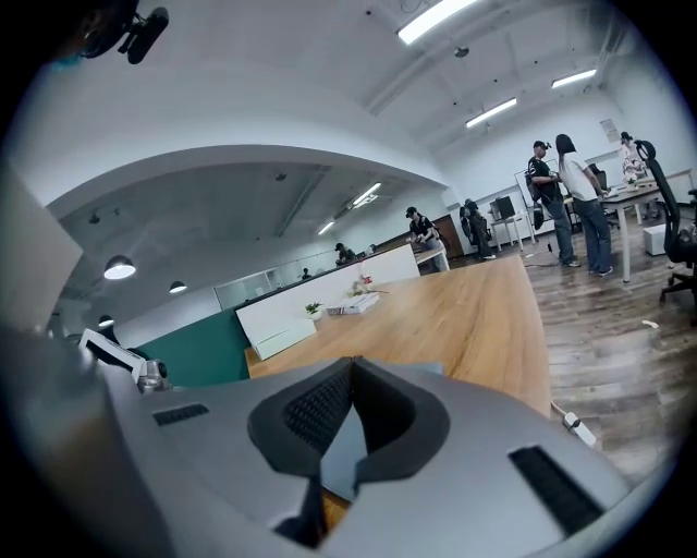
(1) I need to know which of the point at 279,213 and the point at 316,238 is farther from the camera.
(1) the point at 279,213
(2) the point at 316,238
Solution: (2) the point at 316,238
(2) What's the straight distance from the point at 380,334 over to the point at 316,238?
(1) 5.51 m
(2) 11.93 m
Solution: (1) 5.51 m
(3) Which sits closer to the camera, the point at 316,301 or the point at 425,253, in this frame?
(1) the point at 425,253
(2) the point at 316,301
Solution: (2) the point at 316,301
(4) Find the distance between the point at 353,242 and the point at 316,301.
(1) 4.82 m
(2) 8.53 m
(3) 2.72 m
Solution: (1) 4.82 m
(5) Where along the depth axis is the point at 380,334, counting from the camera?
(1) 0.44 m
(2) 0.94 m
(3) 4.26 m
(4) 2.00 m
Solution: (1) 0.44 m
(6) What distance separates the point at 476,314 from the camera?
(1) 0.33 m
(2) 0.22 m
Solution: (1) 0.33 m
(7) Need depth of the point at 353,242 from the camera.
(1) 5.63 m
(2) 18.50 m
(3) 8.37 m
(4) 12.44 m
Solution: (1) 5.63 m
